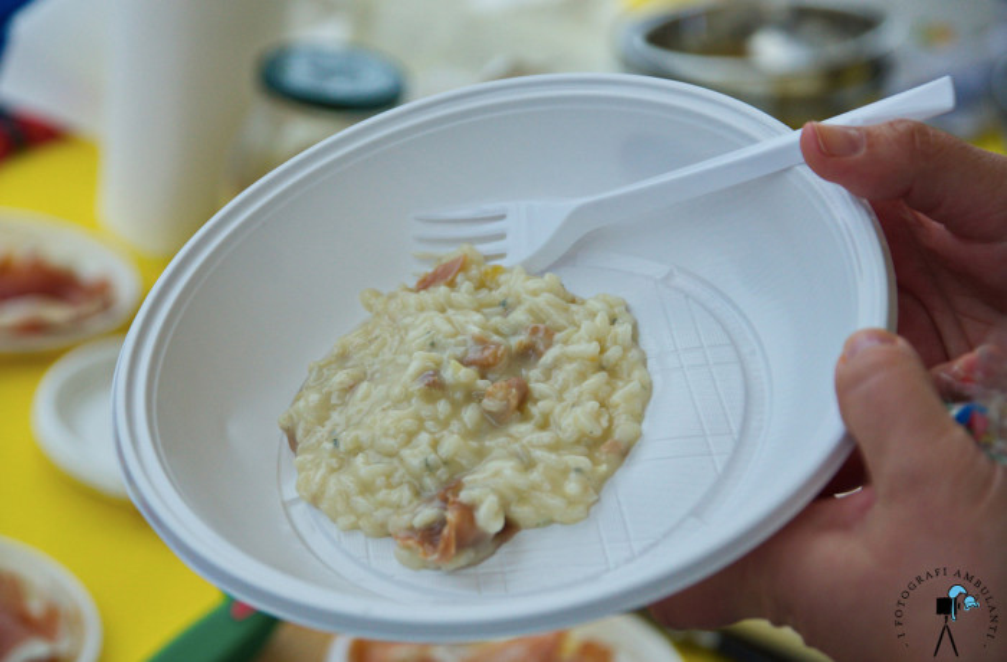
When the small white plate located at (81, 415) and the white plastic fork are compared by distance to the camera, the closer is the white plastic fork.
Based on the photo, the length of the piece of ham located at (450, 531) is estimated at 0.033 m.
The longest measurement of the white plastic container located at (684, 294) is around 0.224 m.
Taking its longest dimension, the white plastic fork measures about 0.170 m.
